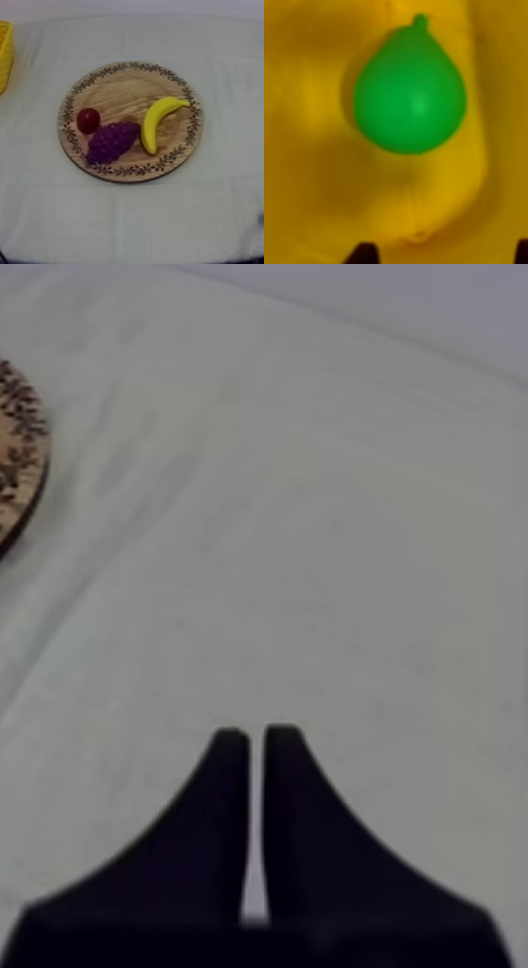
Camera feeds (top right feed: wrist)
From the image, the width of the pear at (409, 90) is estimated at 6.4 cm.
